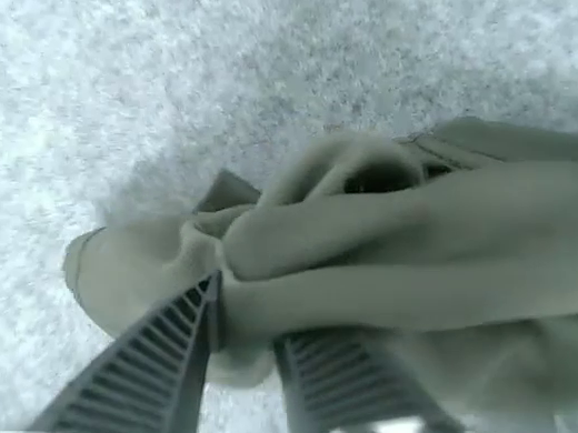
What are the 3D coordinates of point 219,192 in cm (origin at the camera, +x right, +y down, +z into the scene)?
(-3.1, -1.1, 22.3)

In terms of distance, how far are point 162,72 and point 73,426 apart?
0.178m

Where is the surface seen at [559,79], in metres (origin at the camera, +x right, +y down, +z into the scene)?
(0.107, -0.054, 0.202)

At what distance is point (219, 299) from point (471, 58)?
0.150 m

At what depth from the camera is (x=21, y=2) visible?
233 millimetres

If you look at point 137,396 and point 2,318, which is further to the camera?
point 2,318

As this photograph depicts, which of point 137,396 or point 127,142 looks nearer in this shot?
point 137,396

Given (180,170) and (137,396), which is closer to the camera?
(137,396)

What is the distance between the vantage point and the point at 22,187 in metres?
0.241

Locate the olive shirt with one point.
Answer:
(358, 255)

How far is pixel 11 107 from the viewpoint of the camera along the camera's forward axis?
23.9 cm

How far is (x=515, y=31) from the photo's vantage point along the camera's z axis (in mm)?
203

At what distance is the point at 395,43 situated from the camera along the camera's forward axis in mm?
210

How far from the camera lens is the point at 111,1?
226 millimetres

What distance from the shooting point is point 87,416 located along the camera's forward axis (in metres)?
0.082

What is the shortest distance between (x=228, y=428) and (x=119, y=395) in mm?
162

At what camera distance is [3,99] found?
0.784ft

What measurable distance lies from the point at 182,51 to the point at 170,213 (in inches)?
2.92
